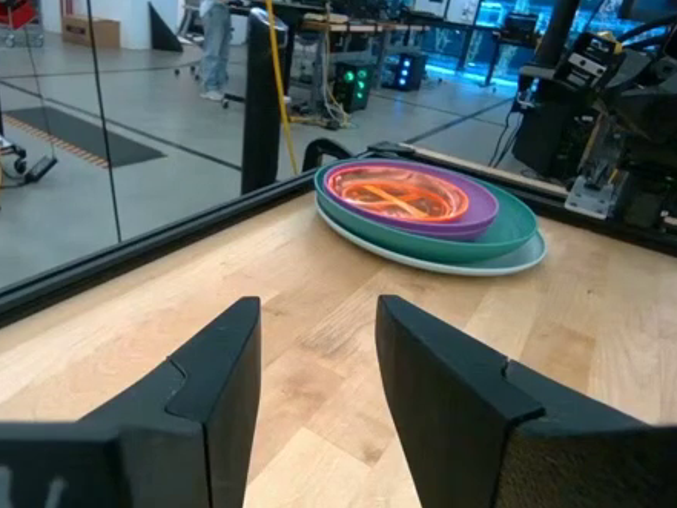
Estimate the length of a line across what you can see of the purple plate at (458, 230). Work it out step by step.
Actual size ≈ 19.2 cm
Edges: (324, 175), (495, 217)
Apparent size = √((495 − 324)² + (217 − 175)²) = 176 px
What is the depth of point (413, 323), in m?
0.089
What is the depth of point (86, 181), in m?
2.946
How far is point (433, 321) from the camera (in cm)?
9.0
